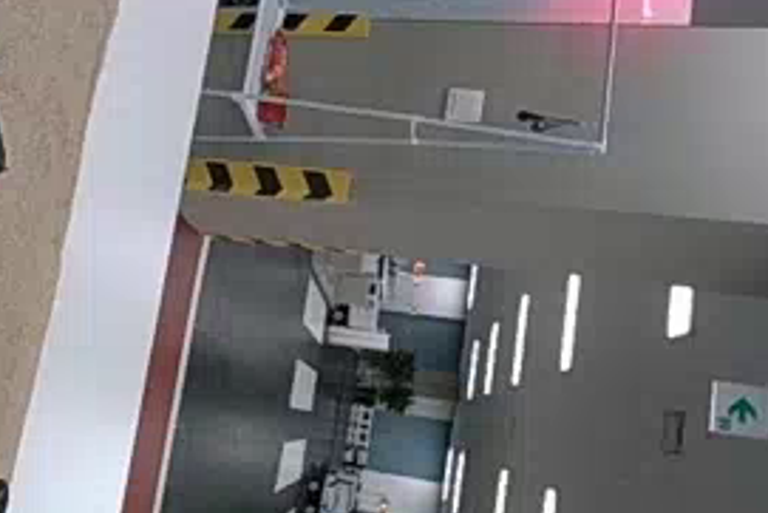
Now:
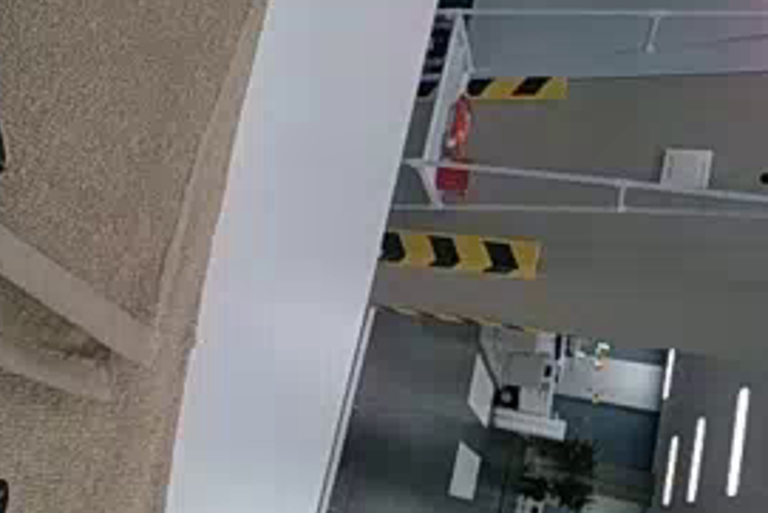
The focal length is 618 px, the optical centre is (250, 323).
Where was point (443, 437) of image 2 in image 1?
[281, 356]
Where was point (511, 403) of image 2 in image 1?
[342, 321]
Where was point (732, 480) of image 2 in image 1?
[515, 373]
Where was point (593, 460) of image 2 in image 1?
[414, 367]
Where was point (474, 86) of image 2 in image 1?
[290, 20]
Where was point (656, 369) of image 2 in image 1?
[462, 283]
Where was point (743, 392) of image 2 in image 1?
[524, 298]
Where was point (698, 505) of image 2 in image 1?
[493, 397]
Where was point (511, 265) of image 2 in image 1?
[327, 192]
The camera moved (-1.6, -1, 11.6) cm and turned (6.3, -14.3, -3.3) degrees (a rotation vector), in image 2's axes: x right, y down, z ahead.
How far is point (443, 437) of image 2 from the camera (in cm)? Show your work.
Match in image 1: (281, 356)
Lens distortion: small
Without the rotation = (281, 356) rotated by (-6.3, 14.3, 3.3) degrees = (438, 435)
Disparity in x = 438 - 443 = -5 px, too small to triangulate
Depth ≈ 544.8 cm
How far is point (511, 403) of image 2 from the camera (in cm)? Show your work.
Match in image 1: (342, 321)
Lens distortion: small
Without the rotation = (342, 321) rotated by (-6.3, 14.3, 3.3) degrees = (509, 402)
Disparity in x = 509 - 511 = -2 px, too small to triangulate
Depth ≈ 842.1 cm
